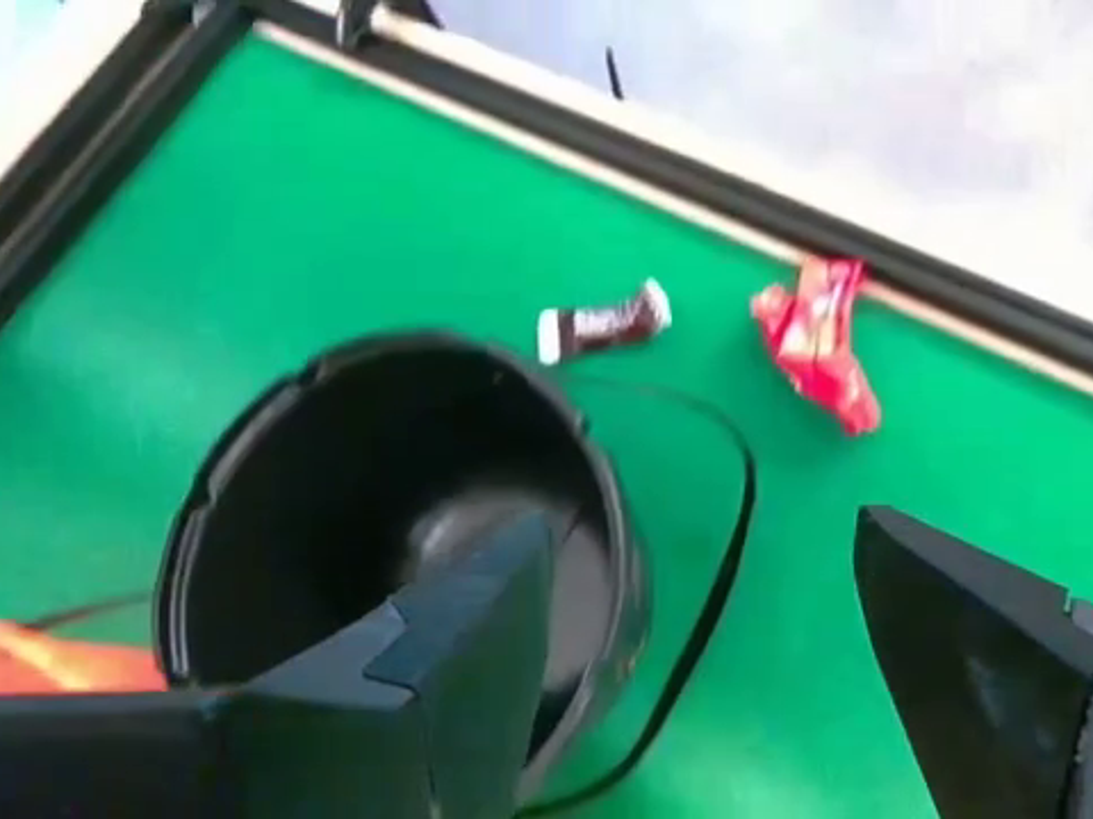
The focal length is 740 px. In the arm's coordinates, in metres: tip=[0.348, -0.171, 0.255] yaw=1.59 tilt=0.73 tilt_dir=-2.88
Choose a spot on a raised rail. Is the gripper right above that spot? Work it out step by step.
Raised rail: at (1000, 296)
Where the gripper would land: (788, 632)
Gap right in the image ≈ 0.115 m
Gap up in the image ≈ 0.160 m
Image right, in the arm's axes = (cos(yaw), sin(yaw)) = (cos(1.59), sin(1.59)) = (-0.019, 1.000)
Image up, in the arm's axes = (-sin(yaw), cos(yaw)) = (-1.000, -0.019)
Move = gap right × image right + gap up × image up = 0.115 × (-0.019, 1.000) + 0.160 × (-1.000, -0.019) = (-0.162, 0.112) m
Target = tip + move = (0.348, -0.171) + (-0.162, 0.112) = (0.186, -0.059) m
Length of the move = √((-0.162)² + 0.112²) = 0.197 m
Lined up (within 0.02 m)? 0.197 ≥ 0.02, so no
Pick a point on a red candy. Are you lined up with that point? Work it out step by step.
Red candy: at (818, 342)
Where the gripper would land: (788, 632)
Gap right in the image ≈ 0.024 m
Gap up in the image ≈ 0.133 m
Image right, in the arm's axes = (cos(yaw), sin(yaw)) = (cos(1.59), sin(1.59)) = (-0.019, 1.000)
Image up, in the arm's axes = (-sin(yaw), cos(yaw)) = (-1.000, -0.019)
Move = gap right × image right + gap up × image up = 0.024 × (-0.019, 1.000) + 0.133 × (-1.000, -0.019) = (-0.133, 0.021) m
Target = tip + move = (0.348, -0.171) + (-0.133, 0.021) = (0.215, -0.150) m
Length of the move = √((-0.133)² + 0.021²) = 0.135 m
Lined up (within 0.02 m)? 0.135 ≥ 0.02, so no
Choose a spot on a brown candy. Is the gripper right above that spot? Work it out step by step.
Brown candy: at (602, 324)
Where the gripper would land: (788, 632)
Gap right in the image ≈ -0.091 m
Gap up in the image ≈ 0.165 m
Image right, in the arm's axes = (cos(yaw), sin(yaw)) = (cos(1.59), sin(1.59)) = (-0.019, 1.000)
Image up, in the arm's axes = (-sin(yaw), cos(yaw)) = (-1.000, -0.019)
Move = gap right × image right + gap up × image up = -0.091 × (-0.019, 1.000) + 0.165 × (-1.000, -0.019) = (-0.163, -0.094) m
Target = tip + move = (0.348, -0.171) + (-0.163, -0.094) = (0.185, -0.265) m
Length of the move = √((-0.163)² + (-0.094)²) = 0.188 m
Lined up (within 0.02 m)? 0.188 ≥ 0.02, so no
